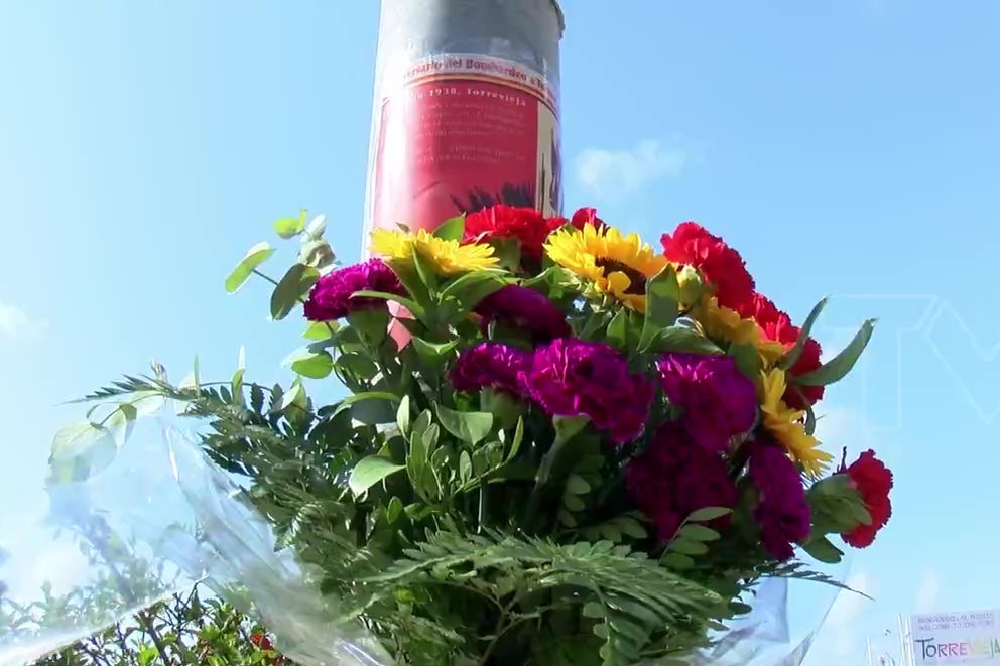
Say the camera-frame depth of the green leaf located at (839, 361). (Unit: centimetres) ~78.1cm
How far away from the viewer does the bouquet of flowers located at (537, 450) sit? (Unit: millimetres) ~716mm
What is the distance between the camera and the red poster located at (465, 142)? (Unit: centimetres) ~109.3cm
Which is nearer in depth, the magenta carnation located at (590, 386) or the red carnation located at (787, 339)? The magenta carnation
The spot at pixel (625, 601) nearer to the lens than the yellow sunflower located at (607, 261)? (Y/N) Y
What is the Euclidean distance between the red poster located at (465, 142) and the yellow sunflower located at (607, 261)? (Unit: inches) ~14.6in
